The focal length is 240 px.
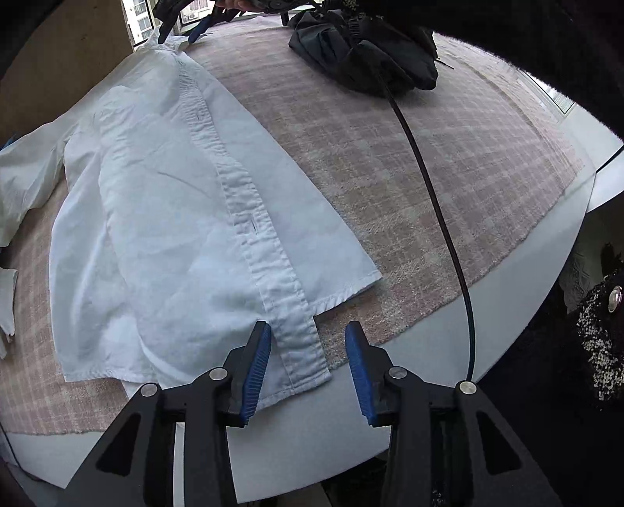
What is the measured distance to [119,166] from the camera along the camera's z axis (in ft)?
0.451

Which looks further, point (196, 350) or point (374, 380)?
point (196, 350)

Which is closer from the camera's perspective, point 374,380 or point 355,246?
point 374,380

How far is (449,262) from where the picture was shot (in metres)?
0.158

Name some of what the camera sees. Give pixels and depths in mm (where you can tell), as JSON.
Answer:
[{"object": "placket", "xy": [249, 218], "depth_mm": 146}, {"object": "sleeve", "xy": [23, 172]}, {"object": "black cable", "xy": [429, 194]}, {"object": "pink checked cloth", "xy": [390, 163], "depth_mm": 181}, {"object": "desk", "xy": [312, 428], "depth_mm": 119}]

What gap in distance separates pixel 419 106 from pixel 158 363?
34.5 centimetres

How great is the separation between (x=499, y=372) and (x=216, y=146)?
29.3 cm

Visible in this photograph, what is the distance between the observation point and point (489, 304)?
0.150 meters

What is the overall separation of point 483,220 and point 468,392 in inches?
6.98

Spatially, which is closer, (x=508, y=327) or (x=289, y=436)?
(x=289, y=436)

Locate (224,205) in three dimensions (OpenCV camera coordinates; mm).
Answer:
(-55, -38, 146)

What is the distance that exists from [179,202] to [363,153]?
0.148 metres

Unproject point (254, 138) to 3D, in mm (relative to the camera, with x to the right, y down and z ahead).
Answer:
(-46, -107, 179)

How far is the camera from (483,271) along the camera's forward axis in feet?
0.518

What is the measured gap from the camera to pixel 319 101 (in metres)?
0.202

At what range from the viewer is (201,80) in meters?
0.206

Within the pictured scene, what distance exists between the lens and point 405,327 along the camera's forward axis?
142 millimetres

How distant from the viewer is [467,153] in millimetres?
201
